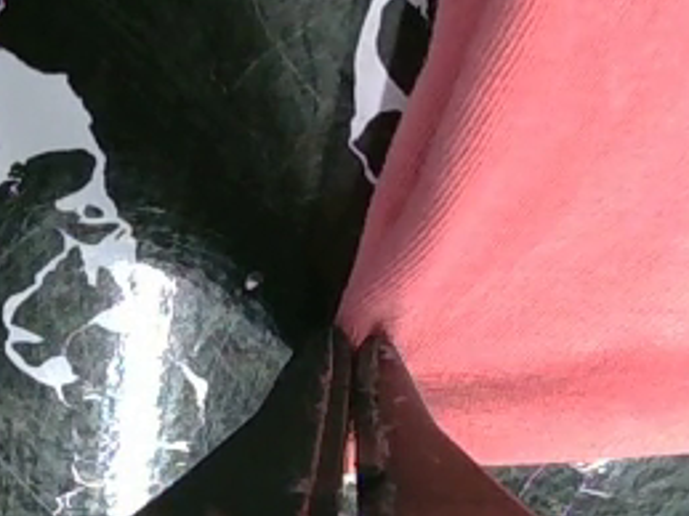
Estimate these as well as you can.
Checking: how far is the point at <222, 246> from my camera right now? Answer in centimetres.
About 13.3 cm.
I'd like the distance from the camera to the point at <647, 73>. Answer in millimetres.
Its depth is about 127 mm.
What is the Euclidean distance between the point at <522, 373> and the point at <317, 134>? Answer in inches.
The distance is about 2.2 in.
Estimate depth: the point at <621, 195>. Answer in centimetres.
13.9 cm.
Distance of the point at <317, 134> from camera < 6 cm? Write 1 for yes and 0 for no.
0
